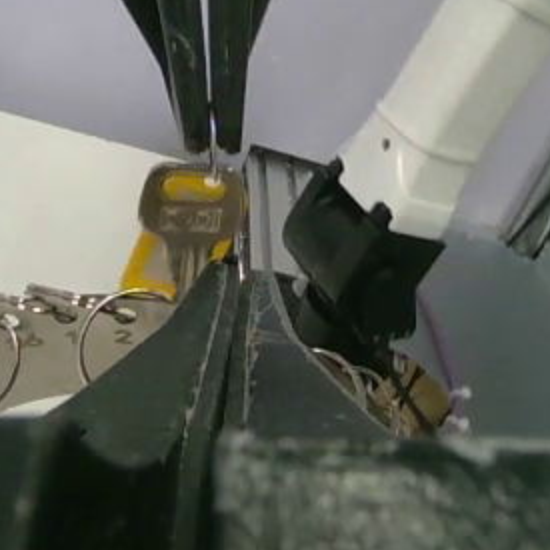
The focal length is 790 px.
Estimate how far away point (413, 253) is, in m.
0.455
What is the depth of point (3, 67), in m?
0.737
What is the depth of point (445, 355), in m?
0.617
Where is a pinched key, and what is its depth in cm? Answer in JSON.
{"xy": [195, 203], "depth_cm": 17.0}
